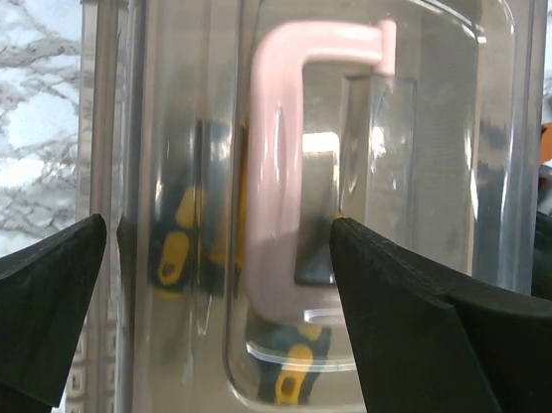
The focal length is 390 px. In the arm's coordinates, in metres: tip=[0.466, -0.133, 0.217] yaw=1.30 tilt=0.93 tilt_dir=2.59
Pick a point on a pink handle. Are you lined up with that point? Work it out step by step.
Pink handle: pixel (294, 45)
Spot straight below the gripper: (219, 228)
Offset right in the picture: about 0.018 m
Offset up in the picture: about 0.065 m
Picture right, in the arm's axes = (cos(yaw), sin(yaw)) = (cos(1.30), sin(1.30)) = (0.267, 0.964)
Picture up, in the arm's axes = (-sin(yaw), cos(yaw)) = (-0.964, 0.267)
Move = offset right * picture right + offset up * picture up = 0.018 * (0.267, 0.964) + 0.065 * (-0.964, 0.267) = (-0.058, 0.035) m
Target = tip + move = (0.466, -0.133) + (-0.058, 0.035) = (0.408, -0.098) m
Length of the move = sqrt((-0.058)^2 + 0.035^2) = 0.068 m
Lined up (within 0.02 m)? 0.068 >= 0.02, so no
